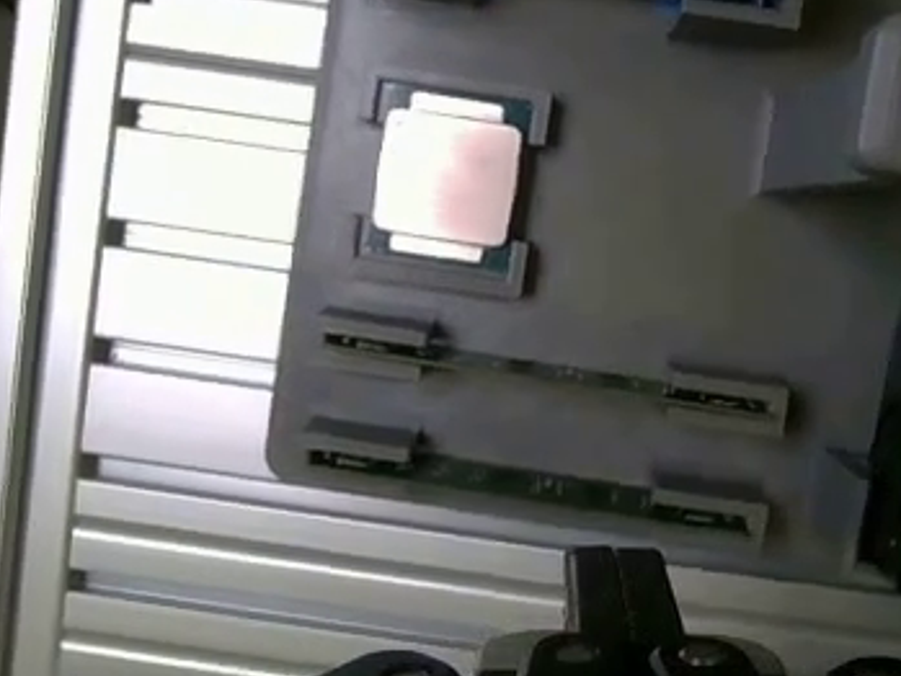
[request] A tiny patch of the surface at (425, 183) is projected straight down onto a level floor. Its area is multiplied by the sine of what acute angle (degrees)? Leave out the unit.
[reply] 90
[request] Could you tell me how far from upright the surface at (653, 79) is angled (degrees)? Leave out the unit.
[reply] 89
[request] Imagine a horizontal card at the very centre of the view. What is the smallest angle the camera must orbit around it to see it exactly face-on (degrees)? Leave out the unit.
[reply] 9
